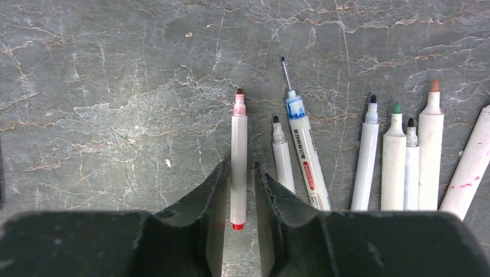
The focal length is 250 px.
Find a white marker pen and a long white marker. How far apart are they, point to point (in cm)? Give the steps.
White marker pen: pixel (279, 143), depth ≈ 14.7 cm
Long white marker: pixel (296, 112), depth ≈ 14.0 cm
Gap in the image plane ≈ 2.0 cm
Depth gap = 14.7 − 14.0 = 0.7 cm
Straight-line distance = √(gap in the image plane² + depth gap²) = √(2.0² + 0.7²) = 2.1 cm
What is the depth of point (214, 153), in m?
0.152
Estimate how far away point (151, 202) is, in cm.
15.6
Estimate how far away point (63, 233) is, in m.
0.033
